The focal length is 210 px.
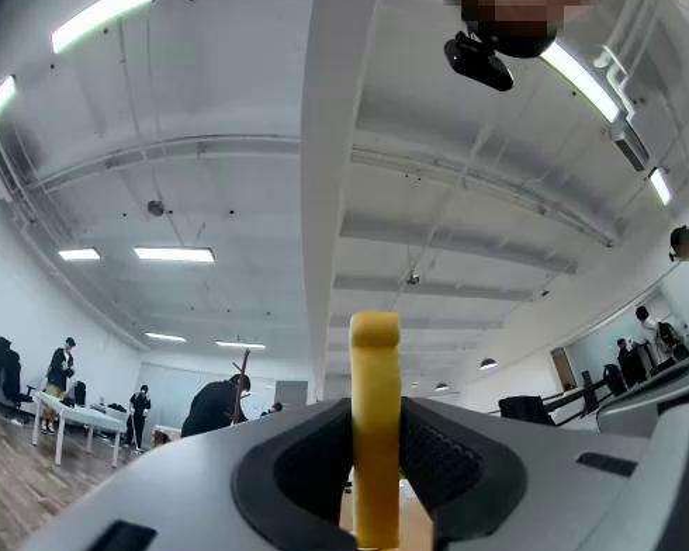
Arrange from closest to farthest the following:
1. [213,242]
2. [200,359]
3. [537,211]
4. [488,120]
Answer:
[488,120] < [537,211] < [213,242] < [200,359]

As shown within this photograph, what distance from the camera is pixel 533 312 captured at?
467.7 cm

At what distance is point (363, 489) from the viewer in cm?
6.9

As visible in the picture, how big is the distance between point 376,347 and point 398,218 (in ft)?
10.301

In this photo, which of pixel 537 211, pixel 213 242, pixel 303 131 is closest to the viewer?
pixel 303 131

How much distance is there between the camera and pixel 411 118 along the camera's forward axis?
1.796 metres

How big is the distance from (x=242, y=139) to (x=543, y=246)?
509.7cm

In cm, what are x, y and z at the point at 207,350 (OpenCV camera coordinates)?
(-402.3, 207.1, 548.5)

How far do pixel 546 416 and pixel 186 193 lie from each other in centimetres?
457.7

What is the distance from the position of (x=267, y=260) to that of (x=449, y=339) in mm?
5792

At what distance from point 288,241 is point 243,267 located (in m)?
1.171

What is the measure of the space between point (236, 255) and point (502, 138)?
4.188 m

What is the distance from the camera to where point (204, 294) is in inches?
178.07

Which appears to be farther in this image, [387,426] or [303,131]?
[303,131]

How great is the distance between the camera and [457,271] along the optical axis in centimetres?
389.7

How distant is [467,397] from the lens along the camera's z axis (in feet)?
19.549

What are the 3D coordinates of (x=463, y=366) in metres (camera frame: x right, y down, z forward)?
(4.133, 3.164, 6.296)

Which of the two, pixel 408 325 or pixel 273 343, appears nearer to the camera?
pixel 408 325

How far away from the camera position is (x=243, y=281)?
4198mm

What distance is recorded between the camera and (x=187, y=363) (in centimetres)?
510.3

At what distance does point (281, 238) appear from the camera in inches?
132.07

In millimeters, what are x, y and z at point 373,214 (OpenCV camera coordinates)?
(397, -877, 2971)

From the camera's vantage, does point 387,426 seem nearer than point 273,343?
Yes
